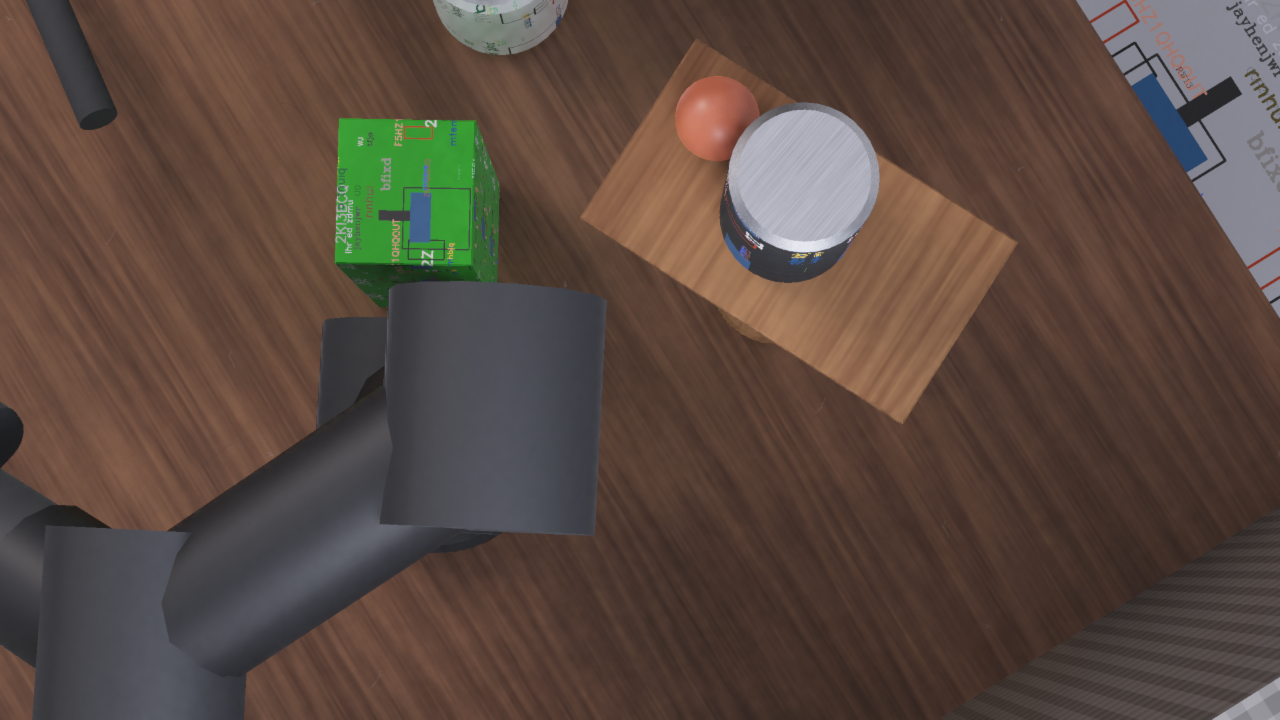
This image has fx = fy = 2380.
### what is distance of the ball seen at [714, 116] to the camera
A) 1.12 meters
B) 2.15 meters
A

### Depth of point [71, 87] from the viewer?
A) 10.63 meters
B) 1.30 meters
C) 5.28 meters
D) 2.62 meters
B

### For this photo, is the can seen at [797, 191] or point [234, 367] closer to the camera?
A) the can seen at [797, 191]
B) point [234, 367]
A

